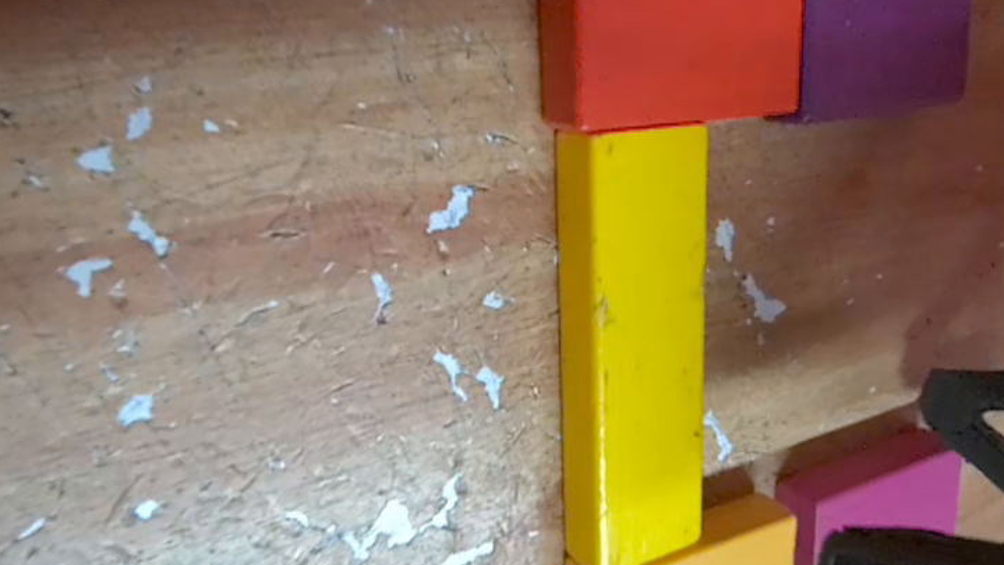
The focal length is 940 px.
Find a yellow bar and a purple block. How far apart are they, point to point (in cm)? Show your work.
Yellow bar: pixel (622, 175), depth ≈ 18.7 cm
Purple block: pixel (883, 29), depth ≈ 21.8 cm
Offset in the image plane ≈ 7.2 cm
Depth offset = 21.8 - 18.7 = 3.1 cm
Straight-line distance = √(offset in the image plane² + depth offset²) = √(7.2² + 3.1²) = 7.8 cm
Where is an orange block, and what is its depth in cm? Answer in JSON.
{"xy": [670, 46], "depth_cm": 18.5}
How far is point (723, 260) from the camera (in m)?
0.22
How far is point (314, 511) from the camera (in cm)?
17.8
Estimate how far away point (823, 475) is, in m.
0.25
